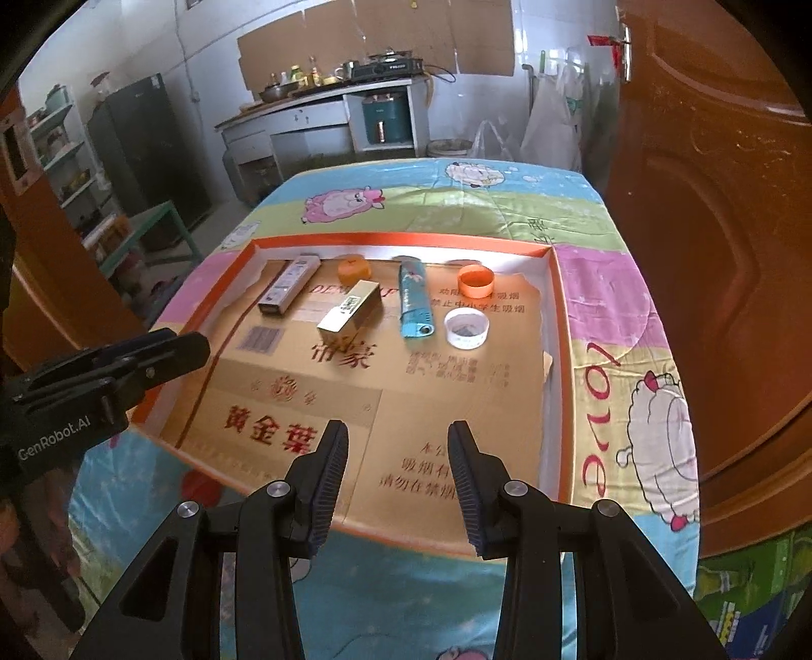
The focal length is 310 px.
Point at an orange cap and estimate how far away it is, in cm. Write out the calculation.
Location: (475, 280)
Edges: (458, 283), (494, 279)
Size in the image = √((494 − 458)² + (283 − 279)²) = 36 px
Actual size ≈ 3.0 cm
Distance = focal length × actual size / size in the image = 310 × 3.0 / 36 = 25.8 cm
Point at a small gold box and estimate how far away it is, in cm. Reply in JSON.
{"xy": [339, 326], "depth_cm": 20.8}
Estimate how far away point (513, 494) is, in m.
0.074
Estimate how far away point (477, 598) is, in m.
0.118
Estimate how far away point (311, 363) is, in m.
0.218
